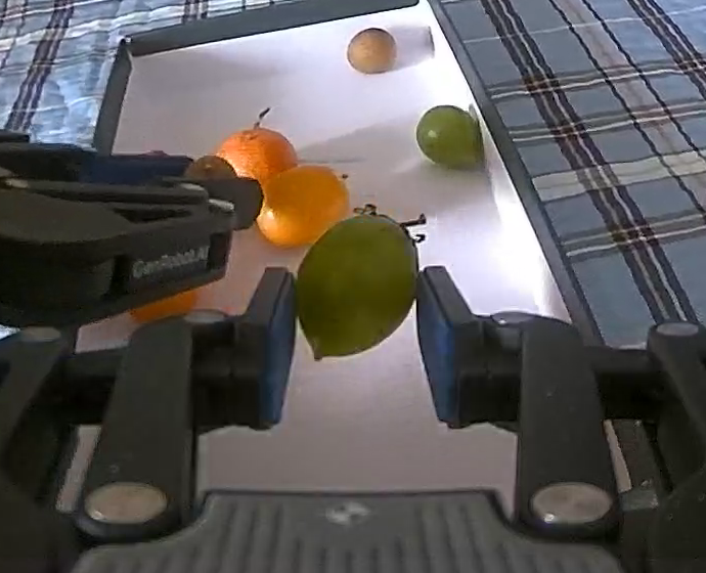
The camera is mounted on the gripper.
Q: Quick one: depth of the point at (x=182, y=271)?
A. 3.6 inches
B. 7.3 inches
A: B
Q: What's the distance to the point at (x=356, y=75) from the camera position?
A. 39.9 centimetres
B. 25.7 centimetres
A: A
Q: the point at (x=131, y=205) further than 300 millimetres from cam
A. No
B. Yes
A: A
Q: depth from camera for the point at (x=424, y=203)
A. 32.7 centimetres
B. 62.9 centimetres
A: A
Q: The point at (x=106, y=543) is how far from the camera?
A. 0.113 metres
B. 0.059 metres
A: B
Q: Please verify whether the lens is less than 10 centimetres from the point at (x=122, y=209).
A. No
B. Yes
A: A
